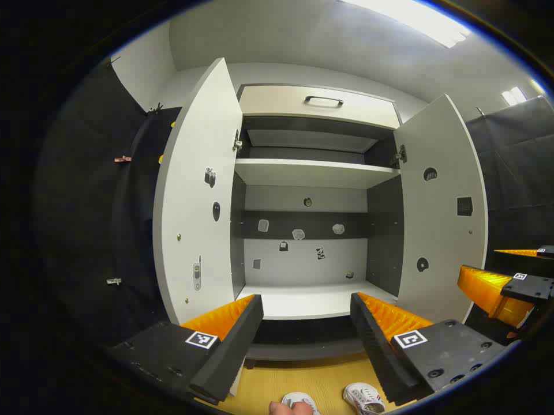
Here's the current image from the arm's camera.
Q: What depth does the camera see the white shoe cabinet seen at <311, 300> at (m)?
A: around 0.514 m
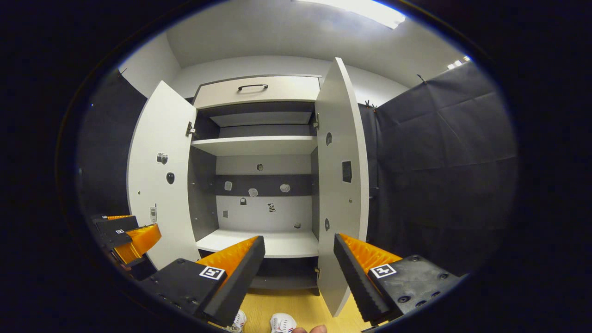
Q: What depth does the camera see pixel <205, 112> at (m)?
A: around 0.478 m
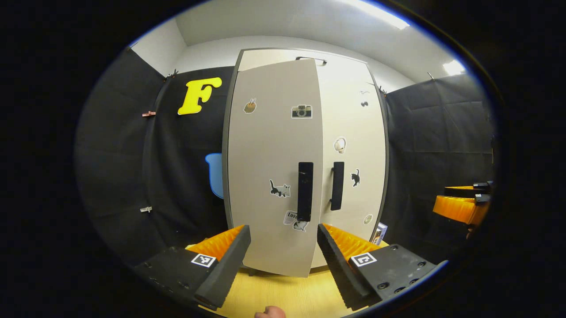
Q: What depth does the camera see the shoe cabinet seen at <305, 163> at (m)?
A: around 0.297 m
